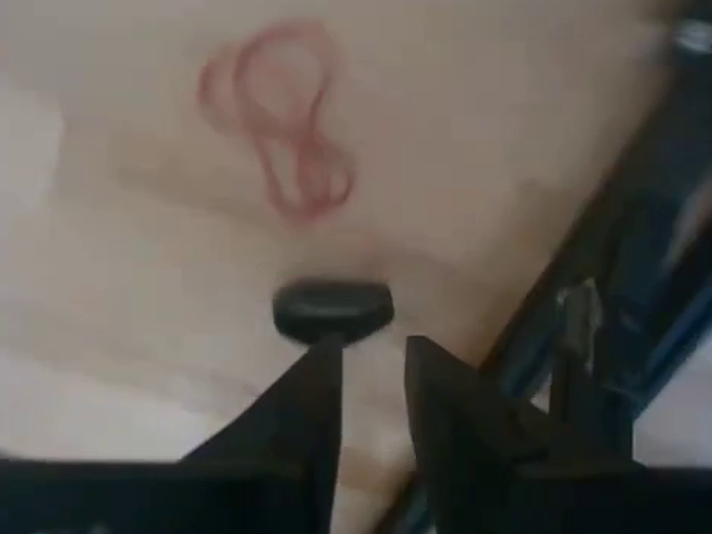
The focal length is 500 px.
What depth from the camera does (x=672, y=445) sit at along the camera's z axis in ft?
0.876

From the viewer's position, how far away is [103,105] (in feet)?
0.589

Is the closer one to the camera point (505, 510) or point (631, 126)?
point (505, 510)

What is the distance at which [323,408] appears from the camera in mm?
70

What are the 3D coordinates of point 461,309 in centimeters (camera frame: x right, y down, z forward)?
(4.8, 1.9, 23.4)

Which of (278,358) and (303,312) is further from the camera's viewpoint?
(278,358)

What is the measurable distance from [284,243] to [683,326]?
0.166 meters

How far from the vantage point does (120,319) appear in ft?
0.724

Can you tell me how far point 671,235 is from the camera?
0.651 ft

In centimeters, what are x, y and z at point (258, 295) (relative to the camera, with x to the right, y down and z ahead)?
(-4.4, 1.3, 22.1)

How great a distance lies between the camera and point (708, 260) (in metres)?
0.204

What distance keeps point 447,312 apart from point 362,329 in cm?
4.3

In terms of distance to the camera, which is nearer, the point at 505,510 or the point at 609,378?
the point at 505,510

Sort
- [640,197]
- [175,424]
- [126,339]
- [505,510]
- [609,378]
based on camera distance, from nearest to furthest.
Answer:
[505,510] → [609,378] → [640,197] → [126,339] → [175,424]

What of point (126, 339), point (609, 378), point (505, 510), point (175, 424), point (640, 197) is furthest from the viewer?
point (175, 424)

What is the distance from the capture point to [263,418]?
6.5 centimetres

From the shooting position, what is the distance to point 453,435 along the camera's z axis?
8.3 centimetres

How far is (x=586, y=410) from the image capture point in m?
0.171

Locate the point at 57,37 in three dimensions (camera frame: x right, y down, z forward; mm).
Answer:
(-105, -81, 168)

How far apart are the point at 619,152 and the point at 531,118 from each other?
0.041 meters

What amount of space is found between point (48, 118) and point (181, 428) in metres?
0.159

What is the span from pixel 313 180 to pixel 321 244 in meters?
0.028

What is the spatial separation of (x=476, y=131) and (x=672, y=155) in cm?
7.2
